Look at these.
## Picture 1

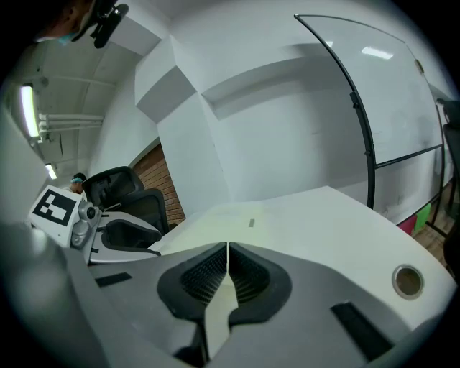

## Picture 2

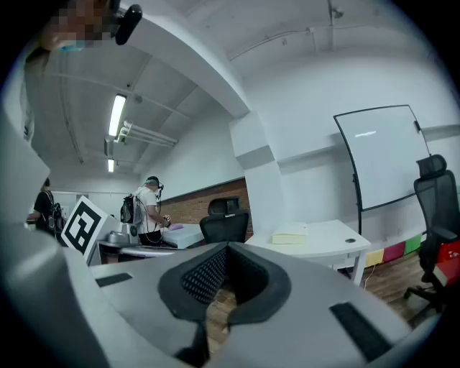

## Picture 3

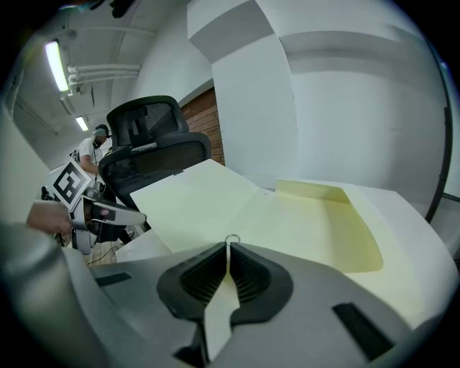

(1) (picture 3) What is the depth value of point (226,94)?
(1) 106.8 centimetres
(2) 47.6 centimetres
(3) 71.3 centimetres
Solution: (2) 47.6 centimetres
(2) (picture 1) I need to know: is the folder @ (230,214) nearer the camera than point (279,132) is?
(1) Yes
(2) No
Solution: (1) Yes
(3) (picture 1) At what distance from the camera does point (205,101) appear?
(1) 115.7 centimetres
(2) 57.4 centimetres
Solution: (2) 57.4 centimetres
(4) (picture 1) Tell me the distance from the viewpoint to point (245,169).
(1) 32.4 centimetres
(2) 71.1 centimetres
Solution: (2) 71.1 centimetres
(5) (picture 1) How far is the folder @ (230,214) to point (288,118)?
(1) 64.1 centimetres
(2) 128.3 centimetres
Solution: (1) 64.1 centimetres
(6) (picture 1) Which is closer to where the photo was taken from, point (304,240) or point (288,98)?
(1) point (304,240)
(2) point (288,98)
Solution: (1) point (304,240)
